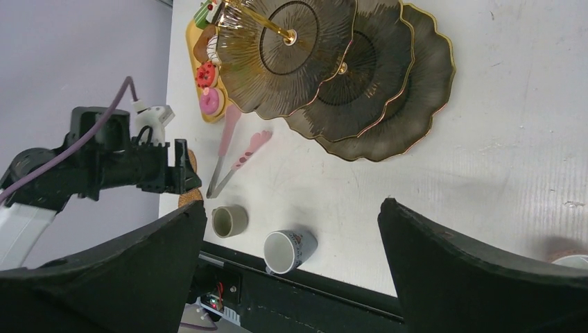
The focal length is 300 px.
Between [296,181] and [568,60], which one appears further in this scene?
[296,181]

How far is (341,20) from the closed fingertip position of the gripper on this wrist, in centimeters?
18.6

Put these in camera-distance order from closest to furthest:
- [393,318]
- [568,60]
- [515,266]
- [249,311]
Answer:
1. [515,266]
2. [568,60]
3. [393,318]
4. [249,311]

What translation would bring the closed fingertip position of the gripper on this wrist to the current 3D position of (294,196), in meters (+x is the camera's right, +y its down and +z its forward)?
(0.001, 0.036, 0.439)

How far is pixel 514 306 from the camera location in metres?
0.058

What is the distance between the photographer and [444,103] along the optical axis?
0.412m

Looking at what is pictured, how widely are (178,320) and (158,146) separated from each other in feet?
1.494

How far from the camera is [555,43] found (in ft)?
1.192

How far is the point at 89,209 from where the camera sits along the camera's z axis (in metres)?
0.796

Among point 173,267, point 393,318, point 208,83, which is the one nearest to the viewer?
point 173,267

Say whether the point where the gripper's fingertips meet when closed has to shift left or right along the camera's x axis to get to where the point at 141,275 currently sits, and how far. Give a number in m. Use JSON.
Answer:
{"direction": "left", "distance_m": 0.043}

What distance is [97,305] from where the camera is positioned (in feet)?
0.222

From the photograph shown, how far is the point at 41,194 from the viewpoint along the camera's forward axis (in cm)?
37.7

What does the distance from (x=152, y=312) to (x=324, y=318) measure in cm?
50.9

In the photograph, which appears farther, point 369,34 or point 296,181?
point 296,181

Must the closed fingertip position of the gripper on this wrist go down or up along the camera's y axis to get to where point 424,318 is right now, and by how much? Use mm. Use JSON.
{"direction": "down", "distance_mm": 31}

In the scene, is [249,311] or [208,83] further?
[208,83]

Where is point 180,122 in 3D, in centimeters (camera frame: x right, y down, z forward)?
(-31.8, -13.1, 83.5)

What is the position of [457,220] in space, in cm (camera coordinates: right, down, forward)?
(23.0, 7.3, 41.7)

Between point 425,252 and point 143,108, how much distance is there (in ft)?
1.817

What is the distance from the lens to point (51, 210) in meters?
0.392

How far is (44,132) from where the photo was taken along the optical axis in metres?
0.709

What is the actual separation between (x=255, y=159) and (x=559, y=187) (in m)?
0.505

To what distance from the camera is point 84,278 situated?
0.064 m

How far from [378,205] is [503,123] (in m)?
0.207

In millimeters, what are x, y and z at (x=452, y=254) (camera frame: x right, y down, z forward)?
(43, 23, 80)

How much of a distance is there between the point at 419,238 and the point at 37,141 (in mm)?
889
